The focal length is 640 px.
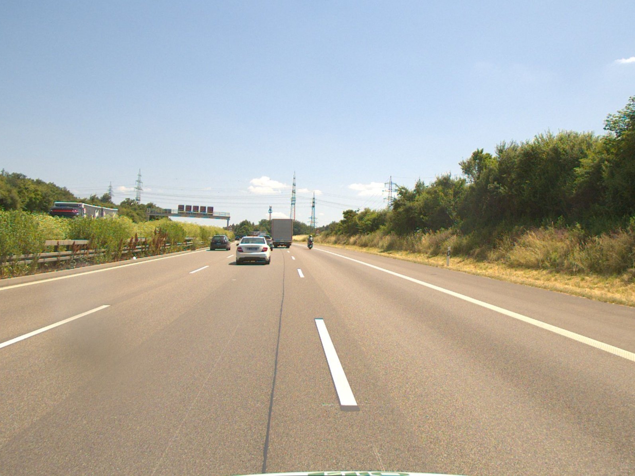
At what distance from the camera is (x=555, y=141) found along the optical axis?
37621mm

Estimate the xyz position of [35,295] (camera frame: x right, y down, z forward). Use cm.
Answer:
(-712, 137, 1624)

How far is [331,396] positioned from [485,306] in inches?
365

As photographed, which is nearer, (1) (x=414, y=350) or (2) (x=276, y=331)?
(1) (x=414, y=350)

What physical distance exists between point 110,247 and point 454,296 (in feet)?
63.0

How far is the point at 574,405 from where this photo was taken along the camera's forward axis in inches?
232

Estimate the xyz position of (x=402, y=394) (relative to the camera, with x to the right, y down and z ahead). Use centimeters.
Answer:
(83, 147, 630)

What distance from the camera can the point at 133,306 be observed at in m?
14.0

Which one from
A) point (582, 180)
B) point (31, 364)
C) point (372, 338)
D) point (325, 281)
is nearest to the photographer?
point (31, 364)

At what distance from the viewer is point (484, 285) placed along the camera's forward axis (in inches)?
843

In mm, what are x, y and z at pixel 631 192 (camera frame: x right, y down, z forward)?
(13513, -1843, 27444)

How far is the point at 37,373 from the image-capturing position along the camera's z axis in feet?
23.5

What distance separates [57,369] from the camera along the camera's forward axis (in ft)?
23.8

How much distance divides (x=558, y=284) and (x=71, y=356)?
17.6 meters

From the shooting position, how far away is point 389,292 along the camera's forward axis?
17.9m

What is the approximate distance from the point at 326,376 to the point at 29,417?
3.02 meters

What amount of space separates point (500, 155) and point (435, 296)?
27.8 meters

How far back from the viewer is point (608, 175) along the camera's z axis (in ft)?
97.8

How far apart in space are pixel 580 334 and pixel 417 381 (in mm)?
4862

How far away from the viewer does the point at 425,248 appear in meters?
52.3

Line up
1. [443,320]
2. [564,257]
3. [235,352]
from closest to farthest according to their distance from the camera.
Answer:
[235,352], [443,320], [564,257]

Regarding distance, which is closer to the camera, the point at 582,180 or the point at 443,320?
the point at 443,320

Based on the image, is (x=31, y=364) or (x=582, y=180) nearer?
(x=31, y=364)
